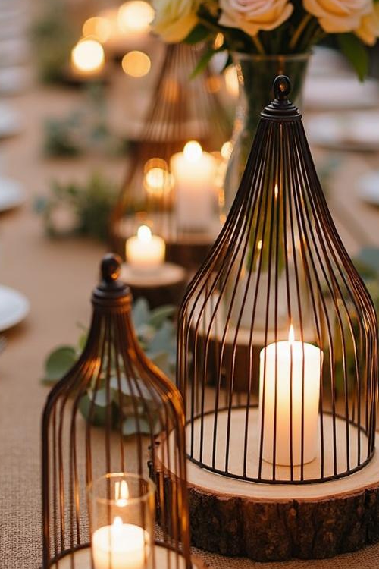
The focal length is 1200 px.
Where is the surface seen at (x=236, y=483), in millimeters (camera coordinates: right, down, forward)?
(42, 177, 1075)

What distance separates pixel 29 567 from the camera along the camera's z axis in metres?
1.05

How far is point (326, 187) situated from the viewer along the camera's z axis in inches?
88.9

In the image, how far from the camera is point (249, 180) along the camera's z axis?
1.07 meters

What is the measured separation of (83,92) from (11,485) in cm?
246

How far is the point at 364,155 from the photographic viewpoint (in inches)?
106

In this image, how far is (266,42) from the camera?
4.74 ft

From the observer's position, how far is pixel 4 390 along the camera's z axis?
147 centimetres

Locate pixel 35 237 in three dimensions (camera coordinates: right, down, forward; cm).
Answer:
(-27, -8, 212)

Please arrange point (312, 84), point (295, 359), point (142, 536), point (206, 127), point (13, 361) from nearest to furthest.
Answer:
point (142, 536), point (295, 359), point (13, 361), point (206, 127), point (312, 84)

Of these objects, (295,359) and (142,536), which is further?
(295,359)

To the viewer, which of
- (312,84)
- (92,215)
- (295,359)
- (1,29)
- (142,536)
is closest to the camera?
(142,536)

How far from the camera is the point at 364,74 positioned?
4.85 feet

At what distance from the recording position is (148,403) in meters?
1.27

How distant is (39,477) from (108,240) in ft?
2.71

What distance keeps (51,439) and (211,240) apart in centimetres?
65

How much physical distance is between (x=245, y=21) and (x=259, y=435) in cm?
48

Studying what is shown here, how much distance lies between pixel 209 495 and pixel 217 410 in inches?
4.8

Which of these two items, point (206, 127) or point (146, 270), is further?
point (206, 127)

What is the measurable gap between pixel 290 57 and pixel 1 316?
1.79 ft

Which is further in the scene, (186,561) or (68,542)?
(68,542)

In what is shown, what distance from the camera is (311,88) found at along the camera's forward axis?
11.2ft

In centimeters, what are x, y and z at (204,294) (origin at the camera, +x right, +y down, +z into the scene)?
(2, 1, 163)
